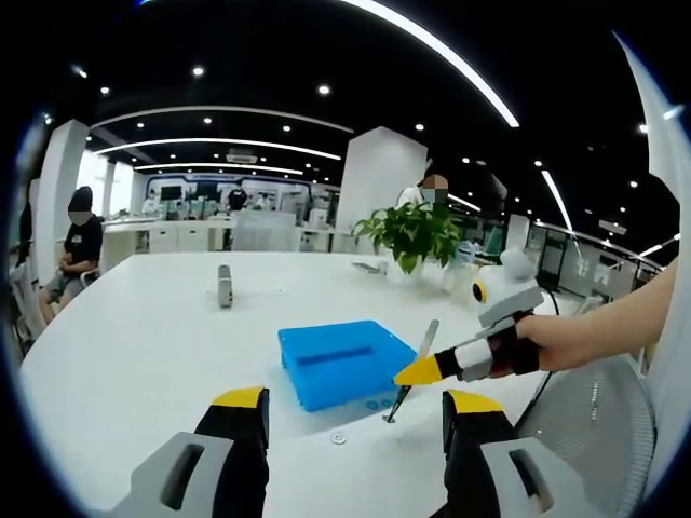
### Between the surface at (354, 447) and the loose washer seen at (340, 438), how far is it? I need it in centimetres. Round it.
2 centimetres

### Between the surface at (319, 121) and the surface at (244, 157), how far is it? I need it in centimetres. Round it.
232 centimetres

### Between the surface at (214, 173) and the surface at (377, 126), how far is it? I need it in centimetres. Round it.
380 centimetres

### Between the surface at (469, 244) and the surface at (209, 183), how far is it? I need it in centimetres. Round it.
546 centimetres

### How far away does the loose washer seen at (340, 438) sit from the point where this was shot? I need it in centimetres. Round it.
20 centimetres

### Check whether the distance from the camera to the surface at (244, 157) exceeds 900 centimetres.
no

